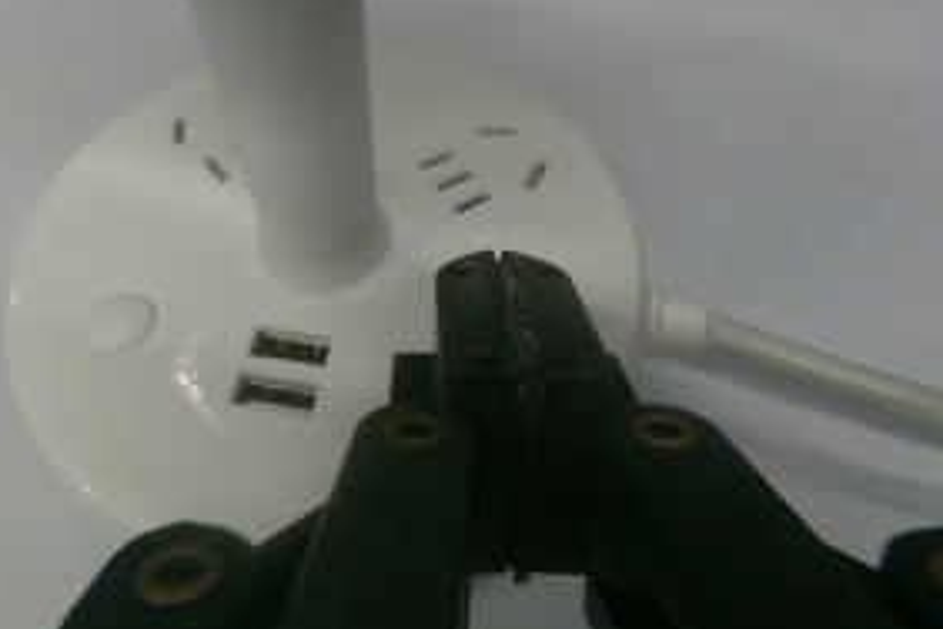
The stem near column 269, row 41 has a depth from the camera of 8.8 centimetres.
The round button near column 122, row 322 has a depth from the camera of 12.5 centimetres.
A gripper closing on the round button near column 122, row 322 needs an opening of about 1.2 centimetres.
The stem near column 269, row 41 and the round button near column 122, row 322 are 6.2 centimetres apart.
